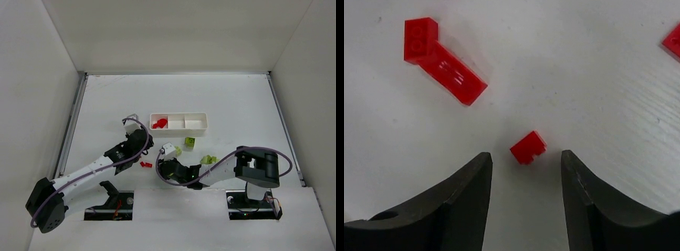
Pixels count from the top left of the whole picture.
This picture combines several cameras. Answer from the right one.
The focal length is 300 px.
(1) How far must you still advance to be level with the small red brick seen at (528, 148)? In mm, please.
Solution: 6 mm.
